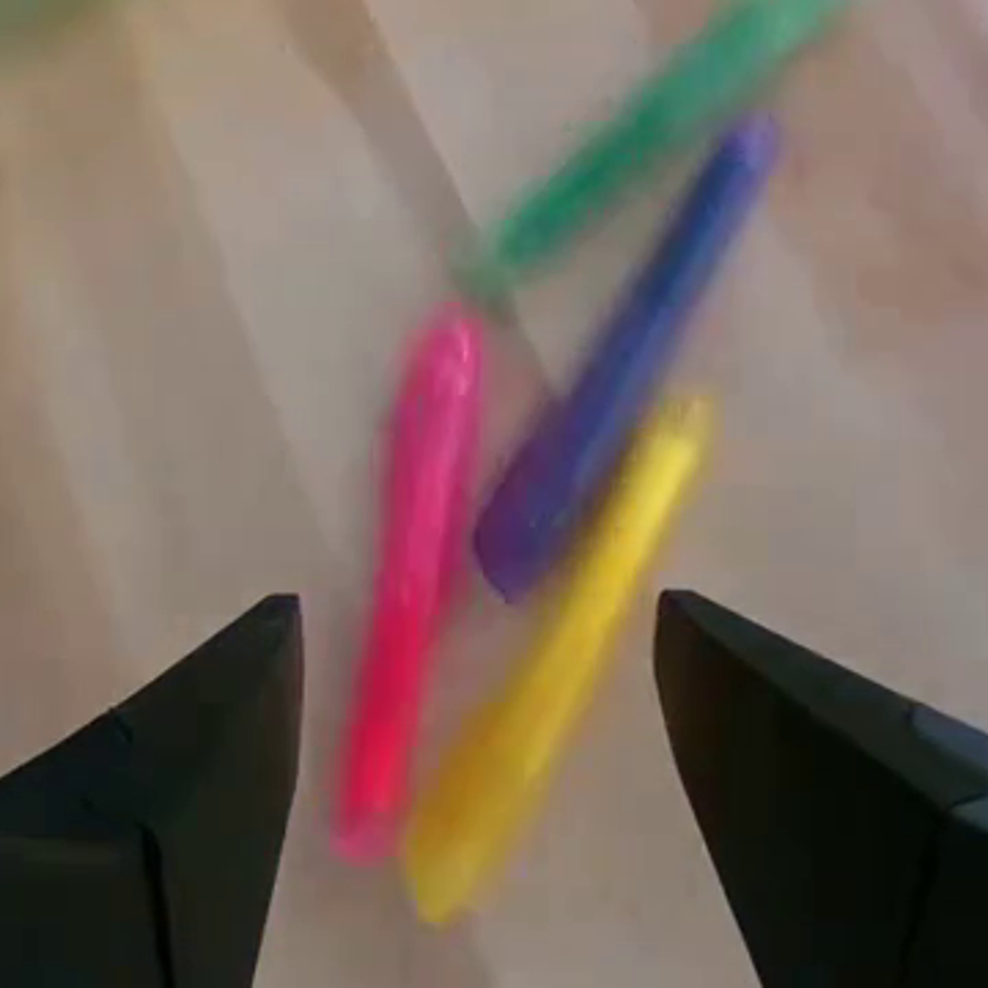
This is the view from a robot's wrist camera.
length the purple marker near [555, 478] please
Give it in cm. 9.1
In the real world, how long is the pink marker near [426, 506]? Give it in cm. 9.6
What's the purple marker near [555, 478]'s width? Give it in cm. 1.2
